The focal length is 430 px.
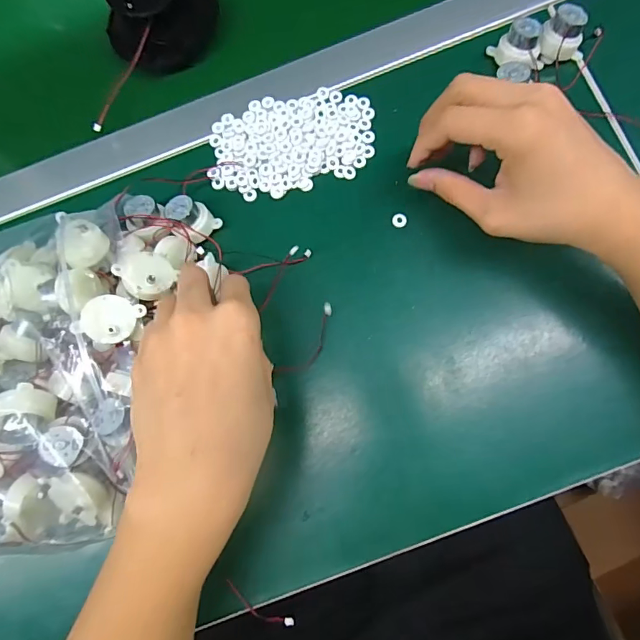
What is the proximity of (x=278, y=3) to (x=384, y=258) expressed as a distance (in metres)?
0.769

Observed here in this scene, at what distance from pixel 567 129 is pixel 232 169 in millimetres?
239

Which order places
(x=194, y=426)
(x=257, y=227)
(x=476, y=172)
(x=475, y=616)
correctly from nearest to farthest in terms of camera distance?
(x=194, y=426) → (x=476, y=172) → (x=257, y=227) → (x=475, y=616)

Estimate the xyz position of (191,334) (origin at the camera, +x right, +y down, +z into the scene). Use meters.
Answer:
(-0.066, 0.008, 0.223)

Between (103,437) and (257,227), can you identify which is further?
(257,227)

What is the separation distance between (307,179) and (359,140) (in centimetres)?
5.2

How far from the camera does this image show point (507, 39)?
324mm

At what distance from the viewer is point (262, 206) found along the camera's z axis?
343mm

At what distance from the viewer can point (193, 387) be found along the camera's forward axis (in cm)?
21.2

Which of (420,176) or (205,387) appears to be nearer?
(205,387)

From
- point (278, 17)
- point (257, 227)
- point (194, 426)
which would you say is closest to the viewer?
point (194, 426)

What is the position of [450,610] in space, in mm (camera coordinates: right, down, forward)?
(129, 289, 419)

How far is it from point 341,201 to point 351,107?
7.9 centimetres

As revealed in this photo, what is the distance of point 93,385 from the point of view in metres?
0.268

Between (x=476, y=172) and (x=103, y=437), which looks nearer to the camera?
(x=103, y=437)

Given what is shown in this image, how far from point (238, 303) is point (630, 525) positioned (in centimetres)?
117.0

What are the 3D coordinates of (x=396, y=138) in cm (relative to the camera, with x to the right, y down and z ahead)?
(6.1, -14.5, 34.4)

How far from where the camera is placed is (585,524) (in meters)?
1.035

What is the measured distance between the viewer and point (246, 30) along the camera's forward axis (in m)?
0.834

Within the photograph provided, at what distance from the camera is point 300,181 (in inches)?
13.48

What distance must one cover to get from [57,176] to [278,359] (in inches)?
9.89

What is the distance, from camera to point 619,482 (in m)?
0.807

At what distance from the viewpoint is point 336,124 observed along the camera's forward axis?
34.7cm
